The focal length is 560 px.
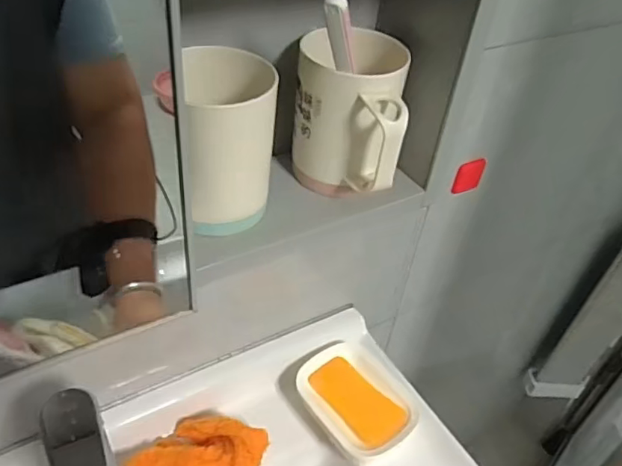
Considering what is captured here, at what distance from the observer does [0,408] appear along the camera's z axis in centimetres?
49.6

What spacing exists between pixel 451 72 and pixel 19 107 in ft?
1.55

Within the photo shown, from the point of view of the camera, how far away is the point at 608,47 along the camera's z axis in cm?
103.1

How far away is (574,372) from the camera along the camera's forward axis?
4.604 ft

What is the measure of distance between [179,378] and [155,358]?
0.122ft

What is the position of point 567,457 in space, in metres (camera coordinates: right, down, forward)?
(0.694, 0.607, 1.508)

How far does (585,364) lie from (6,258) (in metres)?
1.30

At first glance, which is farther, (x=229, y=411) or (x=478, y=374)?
(x=478, y=374)

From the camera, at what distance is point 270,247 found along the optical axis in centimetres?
68.5

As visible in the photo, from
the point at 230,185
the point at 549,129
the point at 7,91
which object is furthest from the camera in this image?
the point at 549,129

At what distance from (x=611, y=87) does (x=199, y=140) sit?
944 mm

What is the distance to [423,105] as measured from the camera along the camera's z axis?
439mm

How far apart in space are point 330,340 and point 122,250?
275 mm

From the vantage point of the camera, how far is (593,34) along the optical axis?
1048 millimetres

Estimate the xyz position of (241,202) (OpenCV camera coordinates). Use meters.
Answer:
(-0.049, -0.022, 0.398)

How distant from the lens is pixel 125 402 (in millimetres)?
595

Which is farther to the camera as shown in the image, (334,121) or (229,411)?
(229,411)

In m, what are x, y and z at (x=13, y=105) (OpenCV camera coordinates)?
(-0.323, -0.138, 0.605)

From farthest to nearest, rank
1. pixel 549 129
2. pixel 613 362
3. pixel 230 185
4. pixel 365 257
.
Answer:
1. pixel 613 362
2. pixel 549 129
3. pixel 365 257
4. pixel 230 185

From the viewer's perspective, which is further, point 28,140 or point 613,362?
point 613,362

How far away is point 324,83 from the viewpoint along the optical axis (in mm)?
389

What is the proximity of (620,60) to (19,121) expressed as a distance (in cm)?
98.7

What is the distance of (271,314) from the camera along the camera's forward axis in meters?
0.70
